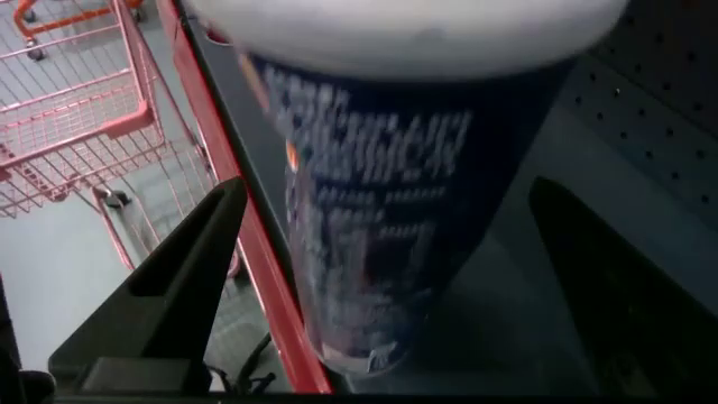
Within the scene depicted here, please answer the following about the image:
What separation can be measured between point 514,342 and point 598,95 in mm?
230

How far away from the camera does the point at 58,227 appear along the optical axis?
49.37 inches

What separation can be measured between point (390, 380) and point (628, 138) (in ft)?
0.894

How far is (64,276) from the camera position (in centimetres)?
115.6

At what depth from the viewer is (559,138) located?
1.039 feet

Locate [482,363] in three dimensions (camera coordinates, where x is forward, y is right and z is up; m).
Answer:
(0.208, 0.071, -0.091)

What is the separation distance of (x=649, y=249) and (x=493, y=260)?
0.115 m

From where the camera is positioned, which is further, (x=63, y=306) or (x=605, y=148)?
(x=63, y=306)

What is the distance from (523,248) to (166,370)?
0.239 m

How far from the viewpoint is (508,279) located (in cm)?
23.8

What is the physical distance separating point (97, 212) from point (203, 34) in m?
1.178

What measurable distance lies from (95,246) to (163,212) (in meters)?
0.226

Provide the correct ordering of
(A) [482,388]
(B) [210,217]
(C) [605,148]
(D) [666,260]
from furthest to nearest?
(C) [605,148]
(D) [666,260]
(A) [482,388]
(B) [210,217]

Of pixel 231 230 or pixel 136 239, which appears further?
pixel 136 239

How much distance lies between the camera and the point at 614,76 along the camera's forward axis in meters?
0.300

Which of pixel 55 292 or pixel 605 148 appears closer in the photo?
pixel 605 148

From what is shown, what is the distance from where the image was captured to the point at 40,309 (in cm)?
110.6

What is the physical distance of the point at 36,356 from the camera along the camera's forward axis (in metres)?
1.037

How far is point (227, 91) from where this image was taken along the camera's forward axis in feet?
1.074

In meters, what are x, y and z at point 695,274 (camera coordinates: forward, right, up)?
(0.247, 0.227, -0.049)

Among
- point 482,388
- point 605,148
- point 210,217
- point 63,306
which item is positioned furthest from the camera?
point 63,306

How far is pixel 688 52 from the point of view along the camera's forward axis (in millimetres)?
256

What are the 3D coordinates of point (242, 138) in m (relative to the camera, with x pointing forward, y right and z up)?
(0.294, -0.092, 0.051)
